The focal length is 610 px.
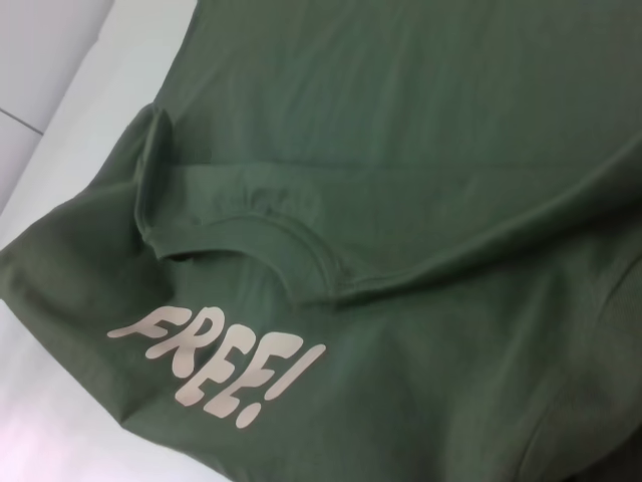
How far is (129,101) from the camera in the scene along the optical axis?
691 millimetres

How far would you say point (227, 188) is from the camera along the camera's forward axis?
0.42m

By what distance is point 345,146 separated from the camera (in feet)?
1.18

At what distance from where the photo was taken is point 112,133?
681 millimetres

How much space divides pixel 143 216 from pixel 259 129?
0.12 meters

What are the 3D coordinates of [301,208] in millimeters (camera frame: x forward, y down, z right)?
(359, -21, -15)

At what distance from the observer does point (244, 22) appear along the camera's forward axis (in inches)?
21.14

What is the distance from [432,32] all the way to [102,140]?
469mm

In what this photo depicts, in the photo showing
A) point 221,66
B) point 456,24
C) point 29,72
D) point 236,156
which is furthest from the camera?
point 29,72

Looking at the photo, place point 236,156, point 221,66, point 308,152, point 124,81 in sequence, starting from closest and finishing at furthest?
point 308,152
point 236,156
point 221,66
point 124,81

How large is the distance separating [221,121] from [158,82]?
207 millimetres

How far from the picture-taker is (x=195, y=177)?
0.47 meters

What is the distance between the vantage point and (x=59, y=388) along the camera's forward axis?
1.586 ft

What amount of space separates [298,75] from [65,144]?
0.49 metres

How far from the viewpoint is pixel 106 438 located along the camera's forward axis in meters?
0.40

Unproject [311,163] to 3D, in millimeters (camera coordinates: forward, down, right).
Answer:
(373, -50, -10)

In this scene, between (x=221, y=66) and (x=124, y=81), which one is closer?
(x=221, y=66)

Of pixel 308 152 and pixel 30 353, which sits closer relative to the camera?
pixel 308 152

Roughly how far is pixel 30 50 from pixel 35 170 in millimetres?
198

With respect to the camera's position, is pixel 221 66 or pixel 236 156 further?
pixel 221 66

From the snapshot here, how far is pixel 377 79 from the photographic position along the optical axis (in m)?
0.37

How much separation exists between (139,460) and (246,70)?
0.30 m

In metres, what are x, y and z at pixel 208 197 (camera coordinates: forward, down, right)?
(0.440, -0.034, -0.086)
